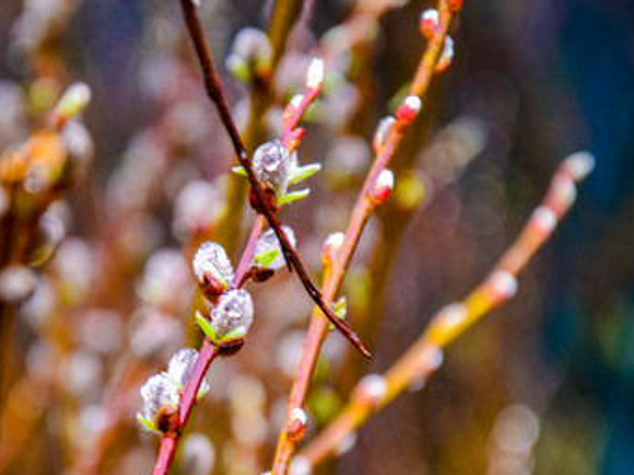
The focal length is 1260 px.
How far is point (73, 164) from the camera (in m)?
0.290
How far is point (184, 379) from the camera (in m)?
0.251
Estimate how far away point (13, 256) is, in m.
0.297
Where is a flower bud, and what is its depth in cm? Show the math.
Location: (232, 320)
Opposite edges: (223, 351), (240, 290)
Size in pixels = √((240 − 223)² + (351 − 290)²) = 63 px
True size ≈ 1.2 cm
Distance from the camera = focal length × true size / size in pixels = 1260 × 1.2 / 63 = 24.0 cm
